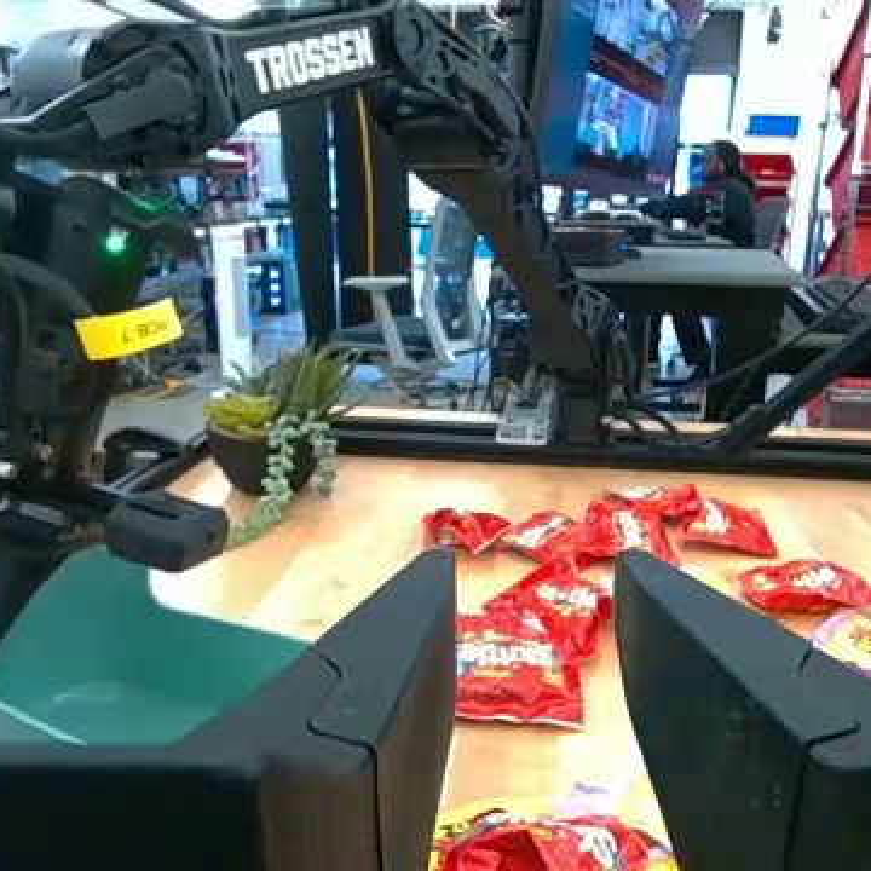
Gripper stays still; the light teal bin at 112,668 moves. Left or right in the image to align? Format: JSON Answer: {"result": "right"}
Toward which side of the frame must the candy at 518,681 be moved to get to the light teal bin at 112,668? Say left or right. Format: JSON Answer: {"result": "left"}
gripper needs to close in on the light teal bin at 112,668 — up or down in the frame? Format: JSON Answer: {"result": "down"}
